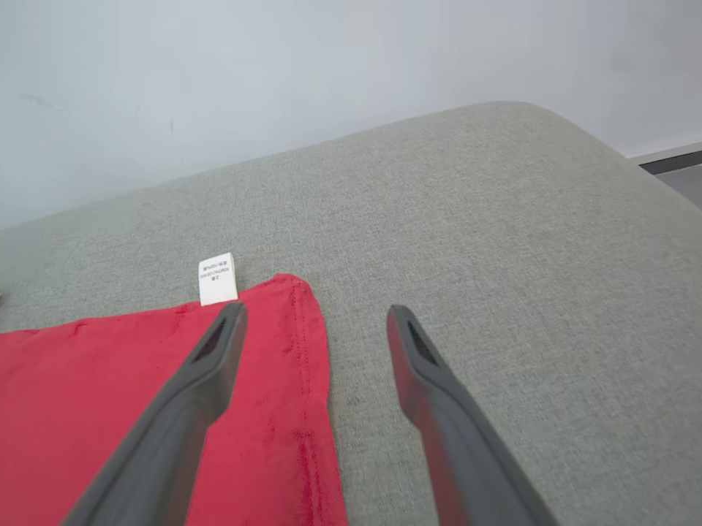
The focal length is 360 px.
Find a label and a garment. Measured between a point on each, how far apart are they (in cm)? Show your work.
Label: pixel (217, 278), depth: about 24.0 cm
Garment: pixel (72, 378), depth: about 22.2 cm
Offset in the image plane: about 10.7 cm
Depth offset = 24.0 - 22.2 = 1.8 cm
Distance = sqrt(offset in the image plane^2 + depth offset^2) = sqrt(10.7^2 + 1.8^2) = 10.9 cm
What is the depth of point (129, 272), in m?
0.286
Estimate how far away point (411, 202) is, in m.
0.286
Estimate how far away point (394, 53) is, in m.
0.515
